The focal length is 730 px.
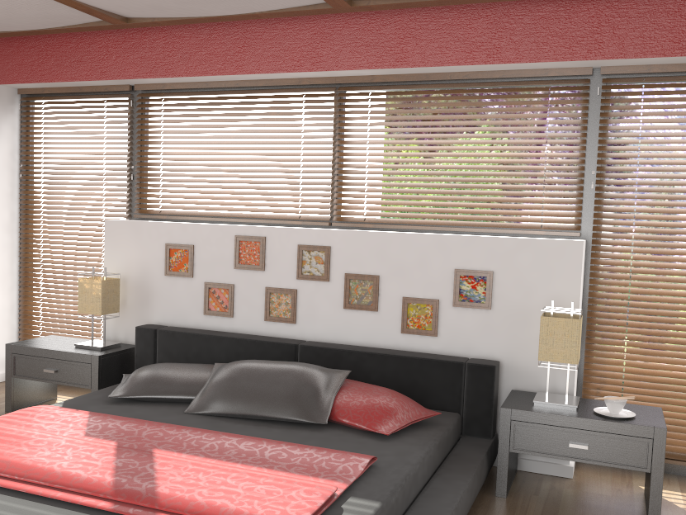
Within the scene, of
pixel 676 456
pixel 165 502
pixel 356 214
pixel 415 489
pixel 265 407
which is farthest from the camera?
pixel 356 214

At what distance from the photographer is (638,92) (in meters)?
3.81

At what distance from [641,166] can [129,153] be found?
3.20 meters

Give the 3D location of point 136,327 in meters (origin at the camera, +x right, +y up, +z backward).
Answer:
(-1.25, -0.42, -4.38)

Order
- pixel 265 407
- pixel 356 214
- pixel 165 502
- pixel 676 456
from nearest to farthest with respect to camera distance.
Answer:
pixel 165 502
pixel 265 407
pixel 676 456
pixel 356 214

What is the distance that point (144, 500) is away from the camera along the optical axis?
230 centimetres

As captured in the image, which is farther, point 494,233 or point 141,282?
point 141,282

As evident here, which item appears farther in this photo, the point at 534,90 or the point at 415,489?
the point at 534,90

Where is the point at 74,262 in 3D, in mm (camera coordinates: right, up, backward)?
(-1890, -38, -5106)

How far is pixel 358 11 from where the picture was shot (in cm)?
390

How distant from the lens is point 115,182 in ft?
16.3

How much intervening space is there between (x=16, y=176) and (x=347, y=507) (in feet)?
13.0

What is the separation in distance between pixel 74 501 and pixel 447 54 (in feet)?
9.41

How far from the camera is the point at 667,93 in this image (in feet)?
12.3

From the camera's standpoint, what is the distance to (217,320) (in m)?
4.40

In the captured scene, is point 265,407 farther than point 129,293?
No

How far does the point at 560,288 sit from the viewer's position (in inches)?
146

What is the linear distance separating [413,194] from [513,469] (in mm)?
1628

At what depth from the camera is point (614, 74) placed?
12.7ft

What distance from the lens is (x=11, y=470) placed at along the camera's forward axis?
250 centimetres

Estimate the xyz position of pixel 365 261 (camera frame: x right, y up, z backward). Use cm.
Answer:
(12, -2, -406)

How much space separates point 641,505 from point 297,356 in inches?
72.7

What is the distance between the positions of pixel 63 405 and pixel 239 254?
133 cm
